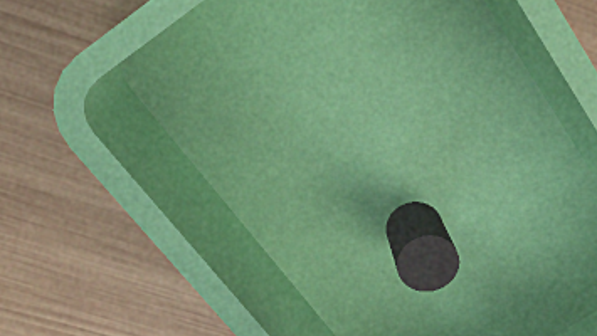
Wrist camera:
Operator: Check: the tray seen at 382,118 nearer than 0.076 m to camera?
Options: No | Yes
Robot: No
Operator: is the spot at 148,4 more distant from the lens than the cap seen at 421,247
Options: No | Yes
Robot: No
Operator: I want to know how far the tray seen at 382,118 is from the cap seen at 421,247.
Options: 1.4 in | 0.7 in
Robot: 1.4 in
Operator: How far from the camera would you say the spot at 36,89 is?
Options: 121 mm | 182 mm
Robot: 182 mm
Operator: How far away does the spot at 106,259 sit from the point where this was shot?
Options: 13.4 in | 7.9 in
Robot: 7.9 in
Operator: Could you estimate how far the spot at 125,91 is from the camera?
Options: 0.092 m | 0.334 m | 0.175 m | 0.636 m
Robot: 0.175 m
